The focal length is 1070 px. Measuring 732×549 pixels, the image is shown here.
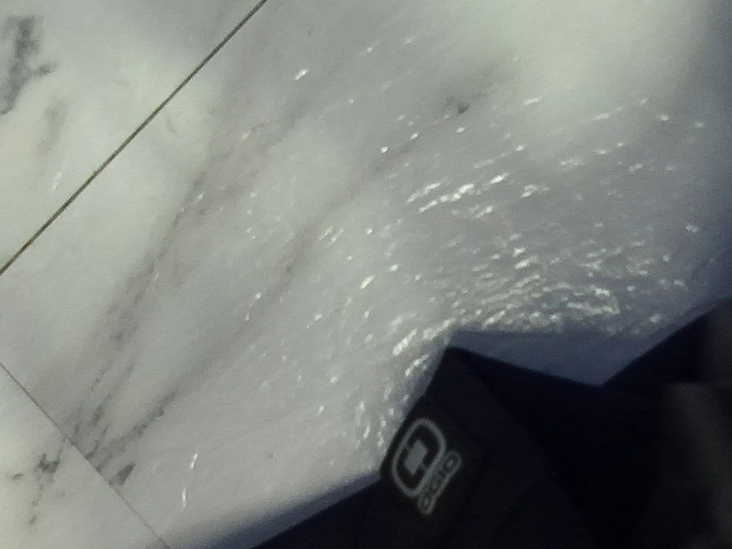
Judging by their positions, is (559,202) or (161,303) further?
(161,303)

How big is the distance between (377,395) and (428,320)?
22mm

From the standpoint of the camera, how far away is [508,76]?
0.21 m

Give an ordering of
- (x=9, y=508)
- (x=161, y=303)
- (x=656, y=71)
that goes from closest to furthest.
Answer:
(x=656, y=71) < (x=161, y=303) < (x=9, y=508)

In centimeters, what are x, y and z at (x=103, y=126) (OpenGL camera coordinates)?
(-5.6, 3.1, -23.8)

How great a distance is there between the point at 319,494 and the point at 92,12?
11.5 cm

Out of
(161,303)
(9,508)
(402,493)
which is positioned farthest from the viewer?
(9,508)

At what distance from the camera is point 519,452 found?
0.21 metres

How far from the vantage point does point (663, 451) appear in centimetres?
19.1

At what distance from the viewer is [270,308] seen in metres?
0.24

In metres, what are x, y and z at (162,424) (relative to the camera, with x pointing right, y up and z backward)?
(-0.048, -0.036, -0.256)

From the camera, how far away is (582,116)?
0.674 ft

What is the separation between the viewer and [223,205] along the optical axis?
234 millimetres

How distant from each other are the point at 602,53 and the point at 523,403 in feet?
0.22

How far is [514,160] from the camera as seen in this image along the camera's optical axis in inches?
8.35

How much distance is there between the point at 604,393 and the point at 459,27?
0.07 meters

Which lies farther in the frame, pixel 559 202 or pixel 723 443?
pixel 559 202

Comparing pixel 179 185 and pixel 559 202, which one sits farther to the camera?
pixel 179 185

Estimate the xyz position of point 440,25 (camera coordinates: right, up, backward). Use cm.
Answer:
(1.4, 4.7, -20.9)

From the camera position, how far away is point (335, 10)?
0.706 ft

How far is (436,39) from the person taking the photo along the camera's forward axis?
210 mm

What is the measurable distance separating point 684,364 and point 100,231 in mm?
130

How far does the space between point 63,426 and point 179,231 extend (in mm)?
63
